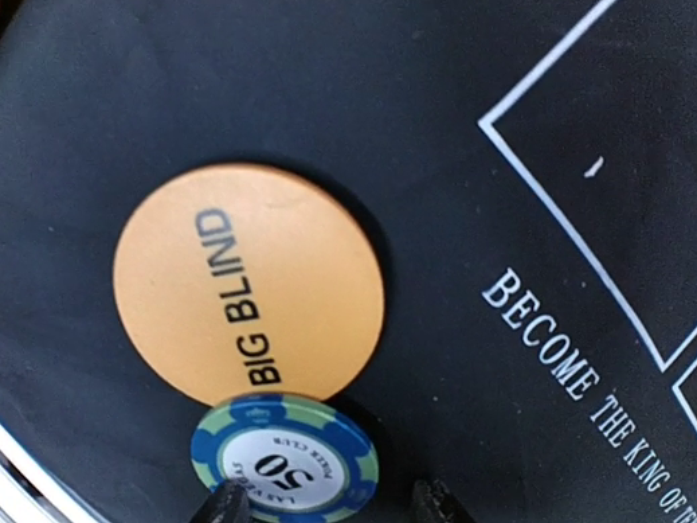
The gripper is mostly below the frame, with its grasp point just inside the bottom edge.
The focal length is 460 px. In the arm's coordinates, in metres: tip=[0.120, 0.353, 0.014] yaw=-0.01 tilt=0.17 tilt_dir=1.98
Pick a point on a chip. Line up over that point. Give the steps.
Chip: at (306, 464)
Spot straight below the gripper: (330, 504)
Gap right in the picture ≈ -0.004 m
Gap up in the picture ≈ 0.015 m
Picture right, in the arm's axes = (cos(yaw), sin(yaw)) = (cos(-0.01), sin(-0.01)) = (1.000, -0.010)
Picture up, in the arm's axes = (-sin(yaw), cos(yaw)) = (0.010, 1.000)
Move = gap right × picture right + gap up × picture up = -0.004 × (1.000, -0.010) + 0.015 × (0.010, 1.000) = (-0.004, 0.015) m
New position = tip + move = (0.120, 0.353) + (-0.004, 0.015) = (0.116, 0.368) m
Length of the move = √((-0.004)² + 0.015²) = 0.016 m
Lined up already (within 0.02 m)? 0.016 < 0.02, so yes
